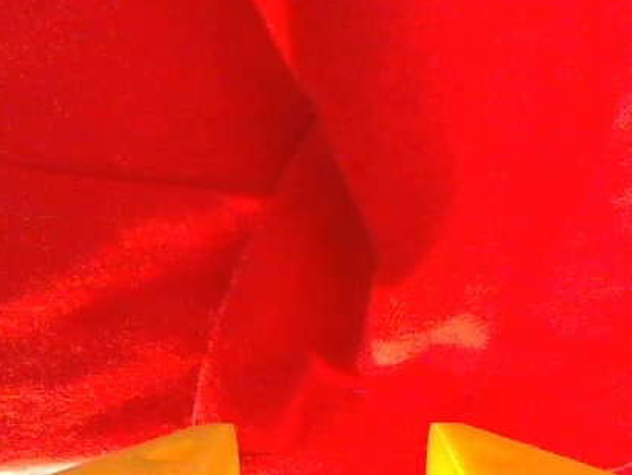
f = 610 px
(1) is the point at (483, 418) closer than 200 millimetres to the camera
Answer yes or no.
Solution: yes
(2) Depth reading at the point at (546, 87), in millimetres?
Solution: approx. 96 millimetres
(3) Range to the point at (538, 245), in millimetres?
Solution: approx. 108 millimetres
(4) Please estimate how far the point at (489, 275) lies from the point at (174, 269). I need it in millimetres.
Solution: approx. 54 millimetres
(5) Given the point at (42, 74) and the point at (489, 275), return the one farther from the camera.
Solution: the point at (489, 275)
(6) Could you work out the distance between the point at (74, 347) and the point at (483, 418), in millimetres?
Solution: approx. 79 millimetres
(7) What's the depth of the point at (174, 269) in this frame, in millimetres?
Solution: approx. 95 millimetres
